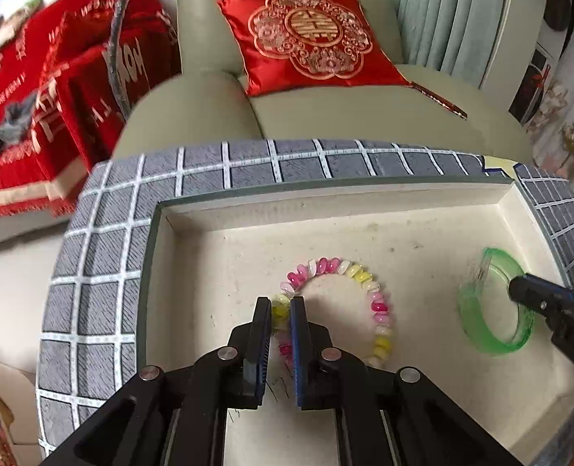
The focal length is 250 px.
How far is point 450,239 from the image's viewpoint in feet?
0.523

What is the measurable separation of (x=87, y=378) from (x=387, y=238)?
0.216 meters

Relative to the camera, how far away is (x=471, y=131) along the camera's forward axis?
416mm

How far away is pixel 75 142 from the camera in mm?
399

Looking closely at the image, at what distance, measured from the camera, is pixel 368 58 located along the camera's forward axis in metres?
0.497

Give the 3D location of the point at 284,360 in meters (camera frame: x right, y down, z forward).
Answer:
(-0.001, 0.063, 0.114)

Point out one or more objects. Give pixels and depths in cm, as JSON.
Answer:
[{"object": "shallow cream rectangular tray", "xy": [361, 222], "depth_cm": 16.3}, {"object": "pale green leather armchair", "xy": [320, 115], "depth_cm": 42.8}, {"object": "bench", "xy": [90, 271], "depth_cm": 14.0}]

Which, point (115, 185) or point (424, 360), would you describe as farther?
point (115, 185)

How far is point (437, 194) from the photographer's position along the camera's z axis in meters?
0.161

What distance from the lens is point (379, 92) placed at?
0.483 meters

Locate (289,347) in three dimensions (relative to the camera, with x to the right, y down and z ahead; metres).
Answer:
(0.001, 0.056, 0.116)

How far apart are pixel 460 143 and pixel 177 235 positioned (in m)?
0.505

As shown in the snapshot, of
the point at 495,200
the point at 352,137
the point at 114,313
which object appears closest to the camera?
the point at 114,313

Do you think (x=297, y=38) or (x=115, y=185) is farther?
(x=297, y=38)

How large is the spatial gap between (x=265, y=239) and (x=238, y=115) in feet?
1.072

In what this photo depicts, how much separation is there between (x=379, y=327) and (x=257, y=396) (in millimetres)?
82

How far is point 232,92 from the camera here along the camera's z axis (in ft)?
1.516

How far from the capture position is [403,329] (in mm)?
123
